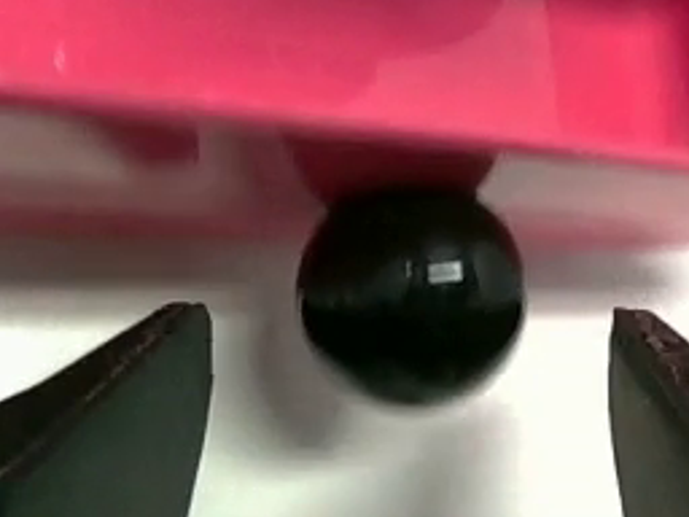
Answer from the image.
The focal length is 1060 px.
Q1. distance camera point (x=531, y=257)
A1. 0.200 m.

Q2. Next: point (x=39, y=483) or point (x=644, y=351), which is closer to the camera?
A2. Point (x=39, y=483).

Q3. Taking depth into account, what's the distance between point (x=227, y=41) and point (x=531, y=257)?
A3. 0.074 m.

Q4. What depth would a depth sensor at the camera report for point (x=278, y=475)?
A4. 0.163 m.

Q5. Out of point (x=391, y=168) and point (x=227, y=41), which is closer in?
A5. Point (x=391, y=168).

